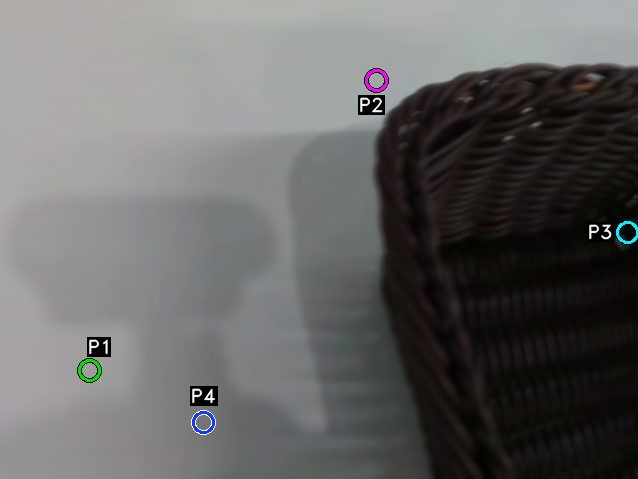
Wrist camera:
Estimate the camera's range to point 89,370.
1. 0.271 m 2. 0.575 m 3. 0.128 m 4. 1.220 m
1. 0.271 m
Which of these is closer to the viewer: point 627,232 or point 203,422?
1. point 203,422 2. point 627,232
1. point 203,422
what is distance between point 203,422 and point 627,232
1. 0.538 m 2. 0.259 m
2. 0.259 m
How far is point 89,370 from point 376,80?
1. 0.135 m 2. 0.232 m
2. 0.232 m
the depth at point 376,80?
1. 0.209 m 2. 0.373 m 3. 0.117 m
2. 0.373 m
